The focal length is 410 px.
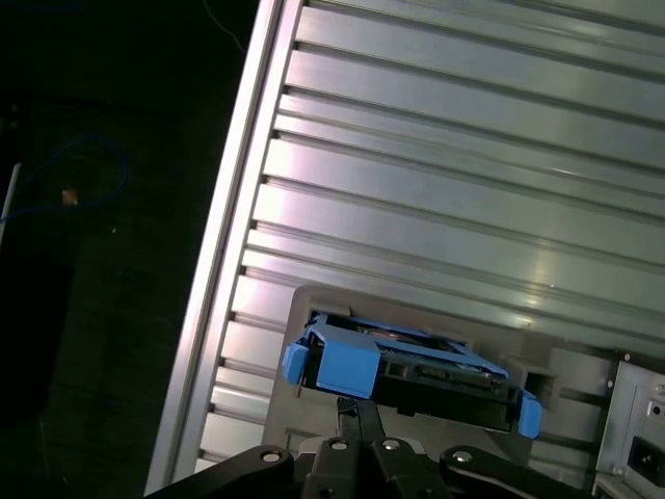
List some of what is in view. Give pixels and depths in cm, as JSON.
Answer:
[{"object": "disk", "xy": [416, 368], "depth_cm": 19.2}]

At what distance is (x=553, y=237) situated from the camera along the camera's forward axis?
34.6 centimetres

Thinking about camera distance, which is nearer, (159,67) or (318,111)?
(318,111)

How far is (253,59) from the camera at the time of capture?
0.351m

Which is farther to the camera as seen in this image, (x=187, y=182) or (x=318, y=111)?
(x=187, y=182)

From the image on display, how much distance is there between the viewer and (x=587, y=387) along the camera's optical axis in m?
0.342

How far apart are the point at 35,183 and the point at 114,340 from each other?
0.515 meters

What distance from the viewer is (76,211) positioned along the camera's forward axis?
1.185m

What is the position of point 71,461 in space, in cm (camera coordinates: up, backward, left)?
(-59.0, -116.0, 74.7)

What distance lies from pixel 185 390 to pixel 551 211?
13.59 inches

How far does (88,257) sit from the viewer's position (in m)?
1.180

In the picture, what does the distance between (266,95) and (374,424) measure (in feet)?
0.983

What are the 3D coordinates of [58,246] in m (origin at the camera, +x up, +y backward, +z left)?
(0.022, -1.182, 0.796)

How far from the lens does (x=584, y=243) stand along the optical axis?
1.133 ft

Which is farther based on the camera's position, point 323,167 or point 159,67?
point 159,67

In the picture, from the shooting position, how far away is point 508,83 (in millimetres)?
348

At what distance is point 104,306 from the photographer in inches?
46.21

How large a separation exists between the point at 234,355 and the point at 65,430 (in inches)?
44.94
